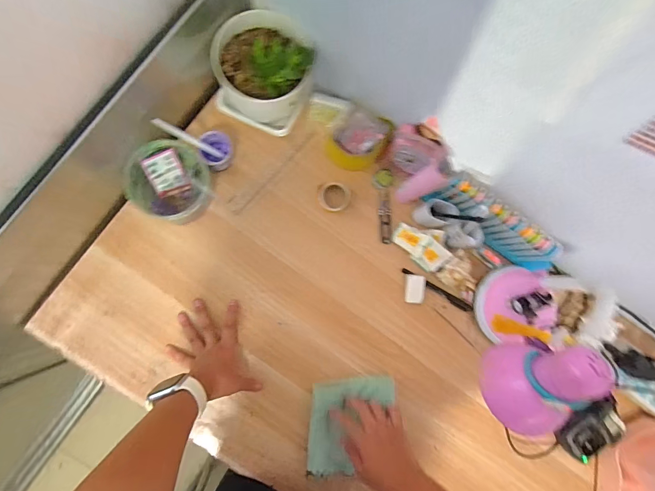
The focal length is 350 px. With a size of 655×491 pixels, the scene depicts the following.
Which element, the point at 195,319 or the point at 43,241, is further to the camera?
the point at 195,319

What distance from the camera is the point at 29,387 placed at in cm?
99.3

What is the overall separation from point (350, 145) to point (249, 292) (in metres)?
0.29

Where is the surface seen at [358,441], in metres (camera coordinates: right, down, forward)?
(0.044, 0.277, 0.498)

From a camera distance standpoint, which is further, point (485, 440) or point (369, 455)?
point (485, 440)

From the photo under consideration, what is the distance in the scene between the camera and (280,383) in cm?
58.5

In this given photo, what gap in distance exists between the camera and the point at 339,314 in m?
0.61

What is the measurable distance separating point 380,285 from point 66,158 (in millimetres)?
478

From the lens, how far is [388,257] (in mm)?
615

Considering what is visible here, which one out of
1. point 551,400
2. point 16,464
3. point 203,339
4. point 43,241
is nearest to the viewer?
point 551,400

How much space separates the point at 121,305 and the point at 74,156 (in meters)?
0.25

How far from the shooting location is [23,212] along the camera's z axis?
15.37 inches

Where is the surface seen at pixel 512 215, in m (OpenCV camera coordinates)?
(0.294, -0.047, 0.565)

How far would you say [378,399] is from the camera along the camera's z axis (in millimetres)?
561

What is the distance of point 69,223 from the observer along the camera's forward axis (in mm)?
486

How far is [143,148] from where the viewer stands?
1.763 ft

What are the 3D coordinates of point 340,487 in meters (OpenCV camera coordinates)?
(0.022, 0.401, 0.580)

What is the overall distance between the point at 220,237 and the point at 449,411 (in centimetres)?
49.4

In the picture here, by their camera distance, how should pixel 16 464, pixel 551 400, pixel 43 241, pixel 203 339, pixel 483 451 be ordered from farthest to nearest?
pixel 16 464
pixel 483 451
pixel 203 339
pixel 43 241
pixel 551 400

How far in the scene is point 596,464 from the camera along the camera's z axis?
0.64 m

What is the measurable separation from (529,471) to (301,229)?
1.914 feet

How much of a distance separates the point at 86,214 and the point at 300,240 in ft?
1.06

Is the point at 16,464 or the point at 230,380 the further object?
the point at 16,464
